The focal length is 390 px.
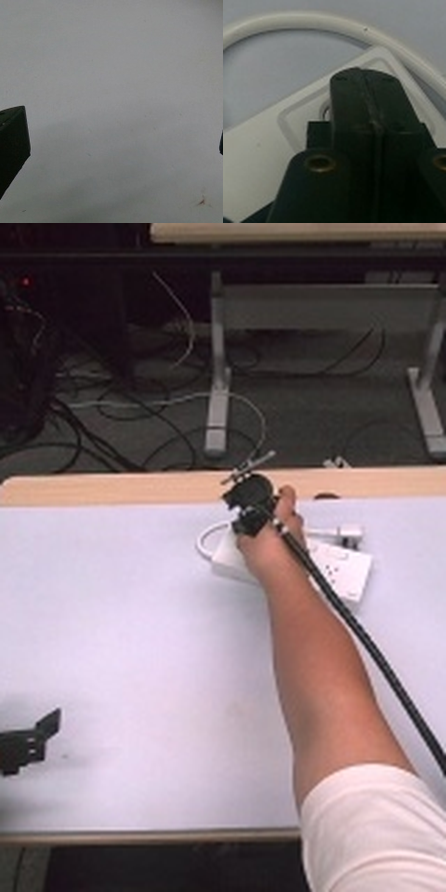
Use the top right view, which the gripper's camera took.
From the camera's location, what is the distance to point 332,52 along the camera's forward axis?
14.5cm

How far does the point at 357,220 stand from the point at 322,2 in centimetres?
9.9

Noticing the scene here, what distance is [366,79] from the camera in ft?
0.32

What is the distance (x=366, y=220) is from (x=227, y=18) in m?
0.10

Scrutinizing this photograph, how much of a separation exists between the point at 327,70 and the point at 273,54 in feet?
0.07

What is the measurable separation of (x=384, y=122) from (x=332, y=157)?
14mm

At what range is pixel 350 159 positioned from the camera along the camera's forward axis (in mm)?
78

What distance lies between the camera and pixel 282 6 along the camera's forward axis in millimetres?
152

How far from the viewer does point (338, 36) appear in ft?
0.48

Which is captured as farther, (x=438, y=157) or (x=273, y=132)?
(x=273, y=132)

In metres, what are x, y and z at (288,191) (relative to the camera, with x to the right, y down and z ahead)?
(-0.008, 0.013, 0.066)

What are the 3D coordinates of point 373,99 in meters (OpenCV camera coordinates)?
(0.009, -0.003, 0.088)

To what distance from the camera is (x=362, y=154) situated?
7.8 cm

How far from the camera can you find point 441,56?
0.493ft

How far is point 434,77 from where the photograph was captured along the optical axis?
5.40 inches

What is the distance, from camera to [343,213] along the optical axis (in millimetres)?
62

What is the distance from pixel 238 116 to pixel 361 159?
0.223 feet

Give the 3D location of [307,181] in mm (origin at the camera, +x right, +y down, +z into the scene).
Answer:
(-5, 12, 69)
